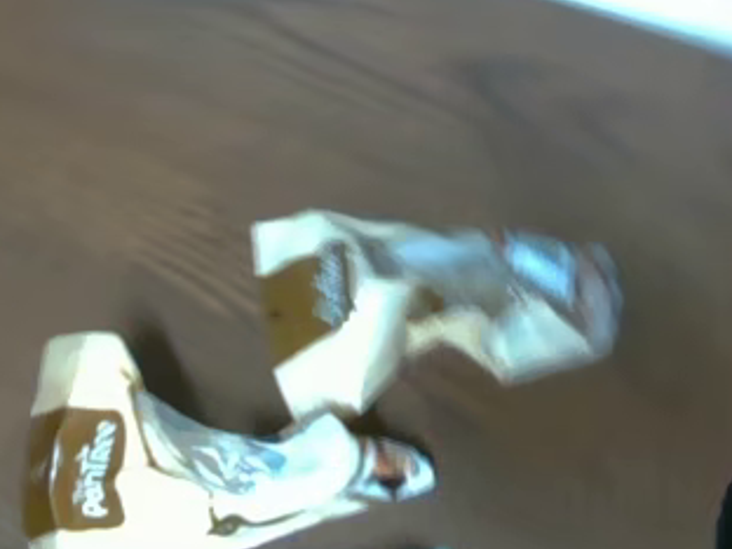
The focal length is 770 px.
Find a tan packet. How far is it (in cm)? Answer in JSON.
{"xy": [383, 289], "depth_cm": 42.6}
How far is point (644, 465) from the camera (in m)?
0.424
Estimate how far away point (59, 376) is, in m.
0.409
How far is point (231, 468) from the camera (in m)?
0.392
